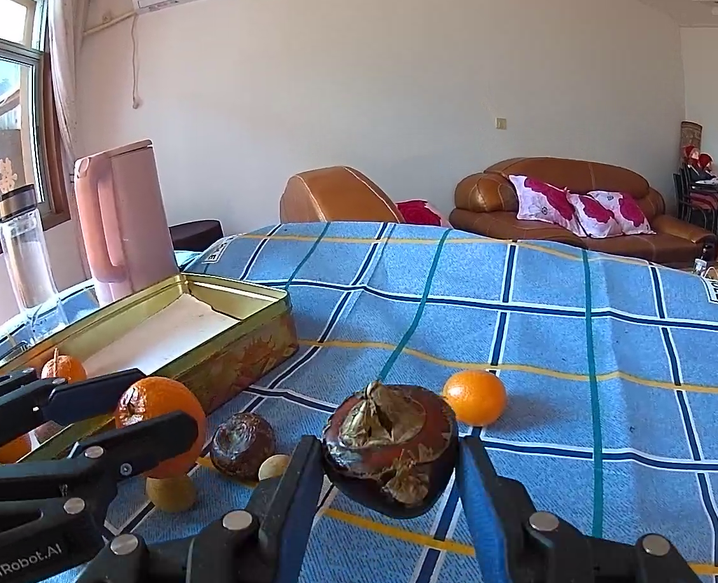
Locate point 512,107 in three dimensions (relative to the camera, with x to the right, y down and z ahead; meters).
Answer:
(1.124, -1.449, 2.590)

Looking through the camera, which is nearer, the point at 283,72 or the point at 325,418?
the point at 325,418

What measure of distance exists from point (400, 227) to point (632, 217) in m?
2.707

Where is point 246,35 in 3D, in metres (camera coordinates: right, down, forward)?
(-0.749, -1.691, 2.074)

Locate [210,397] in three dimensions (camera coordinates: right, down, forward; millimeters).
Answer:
(-110, 75, 264)

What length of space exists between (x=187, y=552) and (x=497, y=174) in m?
2.802

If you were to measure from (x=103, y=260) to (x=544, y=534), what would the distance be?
0.497 meters

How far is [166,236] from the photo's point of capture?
20.44 inches

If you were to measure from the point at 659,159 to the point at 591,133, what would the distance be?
105.1 cm

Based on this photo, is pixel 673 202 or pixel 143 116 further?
pixel 673 202

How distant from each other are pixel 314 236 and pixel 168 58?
2429 mm

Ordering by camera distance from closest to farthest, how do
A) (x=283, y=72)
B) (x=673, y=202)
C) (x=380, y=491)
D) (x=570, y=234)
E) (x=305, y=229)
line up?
(x=380, y=491), (x=305, y=229), (x=570, y=234), (x=283, y=72), (x=673, y=202)

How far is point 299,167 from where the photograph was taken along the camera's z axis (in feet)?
8.156

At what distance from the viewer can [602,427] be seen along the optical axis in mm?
203

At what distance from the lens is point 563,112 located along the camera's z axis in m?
2.656

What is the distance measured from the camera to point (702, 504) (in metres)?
0.129

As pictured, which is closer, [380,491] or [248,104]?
[380,491]

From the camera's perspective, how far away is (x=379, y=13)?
86.07 inches

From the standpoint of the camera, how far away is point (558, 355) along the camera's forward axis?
28.0 cm

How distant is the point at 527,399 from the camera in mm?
243

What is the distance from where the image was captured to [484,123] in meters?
2.605

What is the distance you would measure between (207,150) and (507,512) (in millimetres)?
2650

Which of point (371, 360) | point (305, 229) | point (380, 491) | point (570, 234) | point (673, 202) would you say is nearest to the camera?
point (380, 491)
